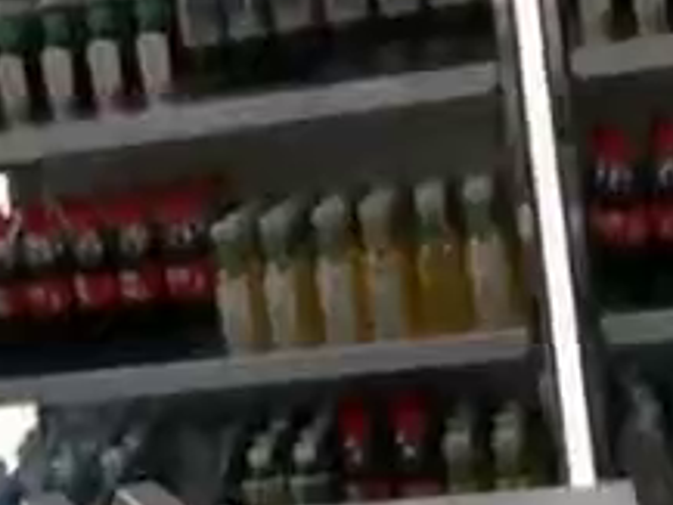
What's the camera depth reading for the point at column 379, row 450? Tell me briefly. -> Maybe 1.44 meters.
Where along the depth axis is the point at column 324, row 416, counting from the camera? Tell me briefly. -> 1.59 meters, roughly.
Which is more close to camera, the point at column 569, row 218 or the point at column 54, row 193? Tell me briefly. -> The point at column 569, row 218 sits closer.
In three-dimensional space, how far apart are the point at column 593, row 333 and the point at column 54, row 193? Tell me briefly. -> 1.04 meters
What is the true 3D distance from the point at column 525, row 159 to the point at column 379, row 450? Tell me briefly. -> 0.47 meters or so.
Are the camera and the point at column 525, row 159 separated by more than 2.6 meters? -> No.
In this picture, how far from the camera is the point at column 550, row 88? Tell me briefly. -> Close to 1.23 meters.
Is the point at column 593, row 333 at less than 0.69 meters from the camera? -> No.
